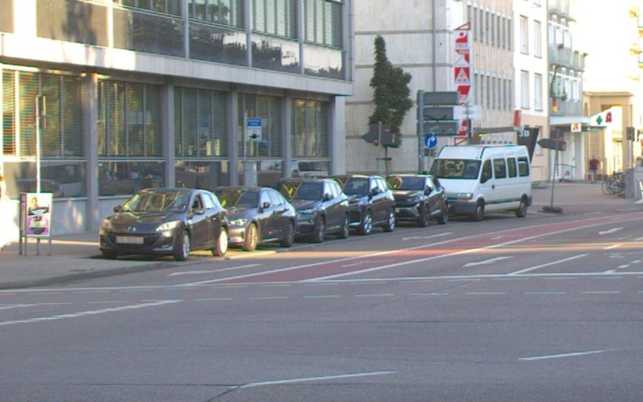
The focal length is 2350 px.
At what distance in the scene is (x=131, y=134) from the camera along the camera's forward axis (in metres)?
64.1

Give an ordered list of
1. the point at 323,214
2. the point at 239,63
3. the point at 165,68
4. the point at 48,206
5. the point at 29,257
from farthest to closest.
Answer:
the point at 239,63
the point at 165,68
the point at 323,214
the point at 48,206
the point at 29,257

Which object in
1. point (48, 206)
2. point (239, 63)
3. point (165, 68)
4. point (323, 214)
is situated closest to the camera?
point (48, 206)

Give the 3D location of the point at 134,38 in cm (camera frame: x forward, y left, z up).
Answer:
(6212, 493, 426)

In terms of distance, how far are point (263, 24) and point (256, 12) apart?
1.06m

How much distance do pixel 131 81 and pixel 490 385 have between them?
4915cm

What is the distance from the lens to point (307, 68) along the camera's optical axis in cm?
7870

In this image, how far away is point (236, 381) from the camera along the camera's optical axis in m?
16.0

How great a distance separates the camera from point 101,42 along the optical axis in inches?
2326

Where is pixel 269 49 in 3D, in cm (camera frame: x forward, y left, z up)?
(7512, 166, 481)

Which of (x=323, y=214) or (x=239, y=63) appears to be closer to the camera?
(x=323, y=214)

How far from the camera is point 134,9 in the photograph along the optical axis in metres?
62.0

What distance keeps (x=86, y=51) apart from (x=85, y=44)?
0.63 ft

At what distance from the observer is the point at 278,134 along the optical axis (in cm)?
7515

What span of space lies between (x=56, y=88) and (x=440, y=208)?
15469 millimetres

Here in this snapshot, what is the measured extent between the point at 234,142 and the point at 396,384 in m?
58.1

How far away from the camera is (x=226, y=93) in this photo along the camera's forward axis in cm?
7558

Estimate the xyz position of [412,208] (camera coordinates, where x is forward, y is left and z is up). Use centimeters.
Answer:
(6689, -257, -22)

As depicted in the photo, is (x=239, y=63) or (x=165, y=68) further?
(x=239, y=63)

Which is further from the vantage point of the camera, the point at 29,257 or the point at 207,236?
the point at 207,236

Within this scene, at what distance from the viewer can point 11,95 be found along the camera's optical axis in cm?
5552

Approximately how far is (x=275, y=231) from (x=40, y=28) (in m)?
7.49

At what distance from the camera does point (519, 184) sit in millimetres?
77072
